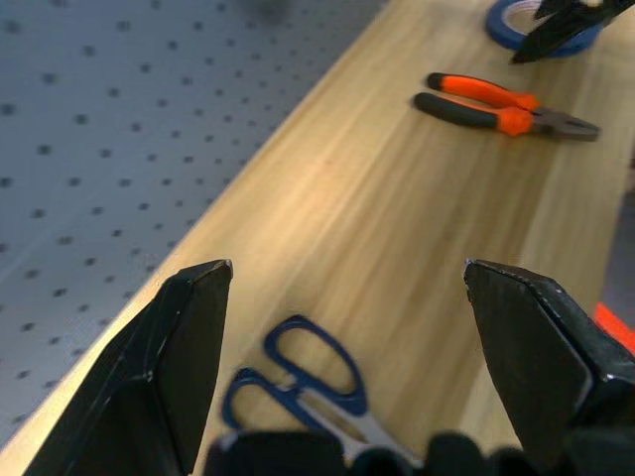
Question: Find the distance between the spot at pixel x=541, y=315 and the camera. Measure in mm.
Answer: 72 millimeters

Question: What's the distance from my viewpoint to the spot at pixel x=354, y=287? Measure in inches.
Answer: 10.8 inches

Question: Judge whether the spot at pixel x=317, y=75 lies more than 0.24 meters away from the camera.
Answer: Yes

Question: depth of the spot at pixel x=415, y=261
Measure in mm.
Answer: 279 millimeters

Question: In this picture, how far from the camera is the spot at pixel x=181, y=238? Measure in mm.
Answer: 294 millimeters

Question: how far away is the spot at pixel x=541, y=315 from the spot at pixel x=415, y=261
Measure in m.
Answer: 0.209 meters

